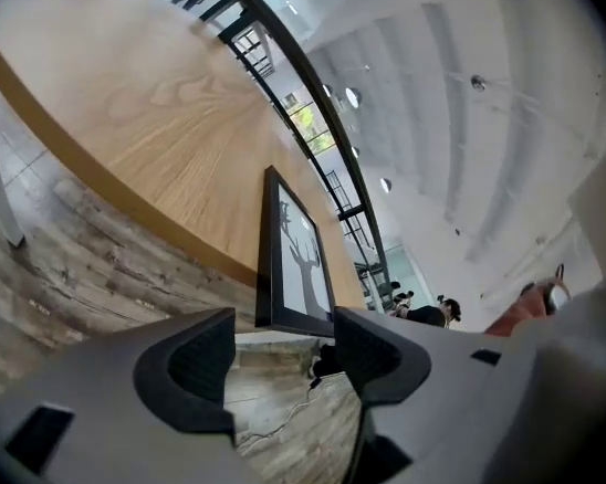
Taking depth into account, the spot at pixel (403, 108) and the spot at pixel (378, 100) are four feet apart.
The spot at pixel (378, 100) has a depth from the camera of fourteen feet.
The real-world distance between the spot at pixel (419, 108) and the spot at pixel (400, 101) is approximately two feet.
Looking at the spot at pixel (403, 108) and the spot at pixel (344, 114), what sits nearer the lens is the spot at pixel (403, 108).
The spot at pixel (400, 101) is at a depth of eleven feet.
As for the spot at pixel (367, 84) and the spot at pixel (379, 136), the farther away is the spot at pixel (379, 136).
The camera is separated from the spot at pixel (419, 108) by ten feet.
